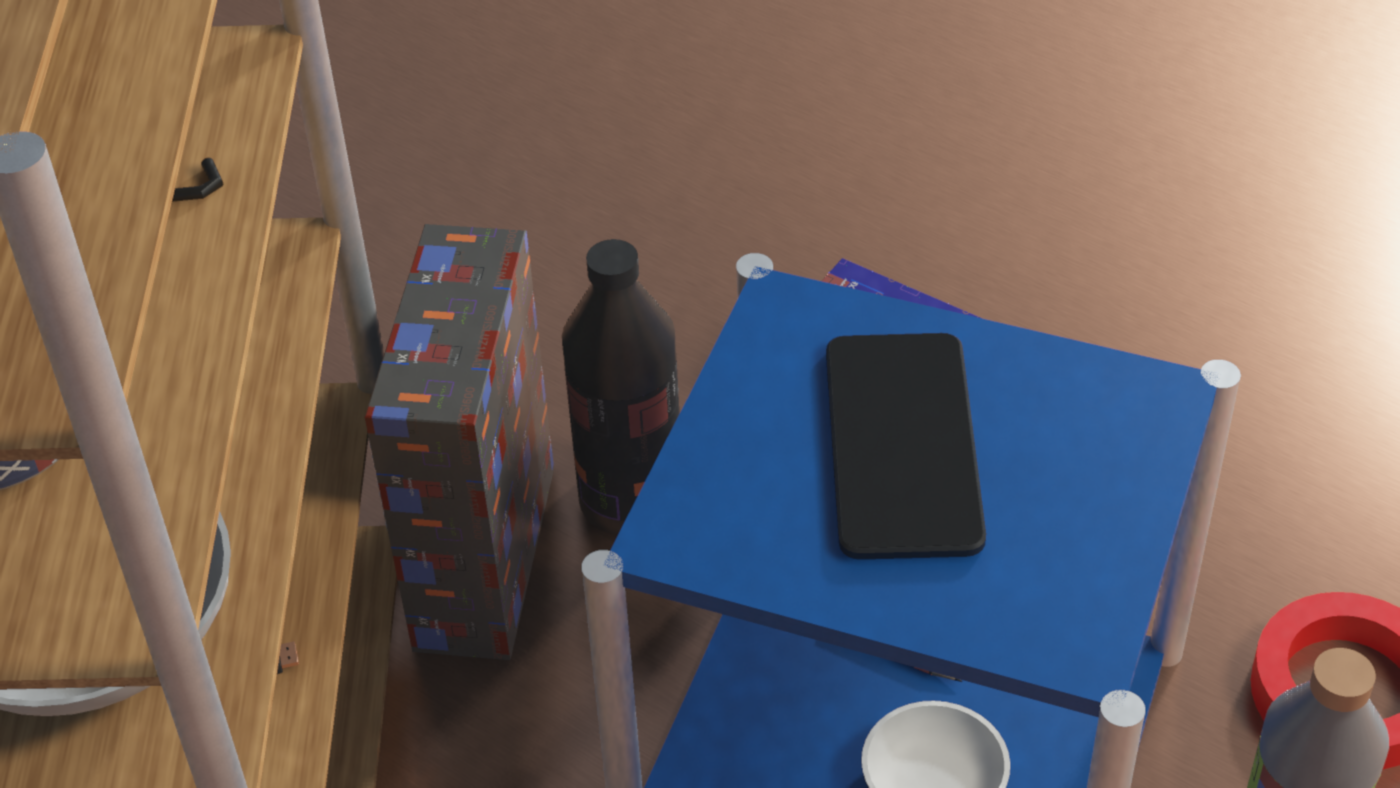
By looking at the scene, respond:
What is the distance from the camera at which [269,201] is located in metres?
1.05

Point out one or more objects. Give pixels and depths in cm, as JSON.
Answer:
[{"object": "box", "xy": [463, 440], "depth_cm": 122.3}, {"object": "bottle", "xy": [617, 384], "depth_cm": 132.9}]

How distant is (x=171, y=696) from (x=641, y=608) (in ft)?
1.81

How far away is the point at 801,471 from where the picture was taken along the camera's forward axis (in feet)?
3.75

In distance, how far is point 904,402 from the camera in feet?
3.81

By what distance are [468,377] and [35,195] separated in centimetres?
56.5

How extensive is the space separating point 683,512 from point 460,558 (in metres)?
0.22

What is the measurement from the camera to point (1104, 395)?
1.17 metres

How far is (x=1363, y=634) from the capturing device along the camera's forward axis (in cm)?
134.9

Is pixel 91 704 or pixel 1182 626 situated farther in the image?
pixel 1182 626

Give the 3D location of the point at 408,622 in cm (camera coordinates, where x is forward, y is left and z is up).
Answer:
(135.1, 17.4, -13.7)

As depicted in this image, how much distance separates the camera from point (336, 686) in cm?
119.0

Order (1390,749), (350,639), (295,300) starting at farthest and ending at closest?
(350,639), (1390,749), (295,300)

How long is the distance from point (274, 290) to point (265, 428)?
0.329 feet

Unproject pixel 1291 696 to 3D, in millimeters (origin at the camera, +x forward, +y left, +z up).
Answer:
(1163, -304, -156)

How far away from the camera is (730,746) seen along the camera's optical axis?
1.30m

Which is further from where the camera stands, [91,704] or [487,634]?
[487,634]

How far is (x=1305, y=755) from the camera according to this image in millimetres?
1148
